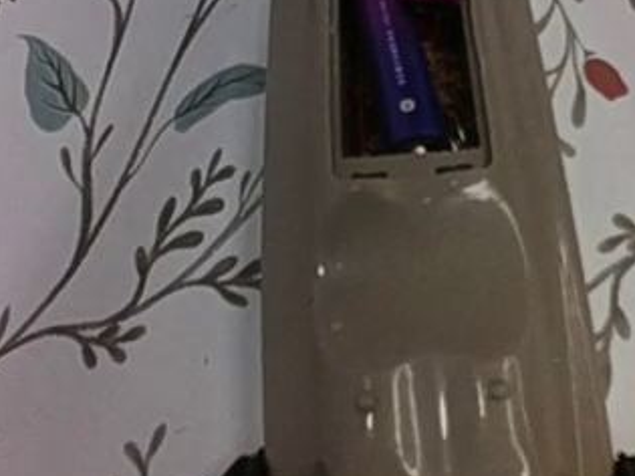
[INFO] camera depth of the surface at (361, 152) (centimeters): 10
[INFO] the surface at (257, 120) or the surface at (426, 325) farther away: surface at (257, 120)
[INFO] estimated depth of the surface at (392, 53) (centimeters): 11
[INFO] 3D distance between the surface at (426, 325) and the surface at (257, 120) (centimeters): 6
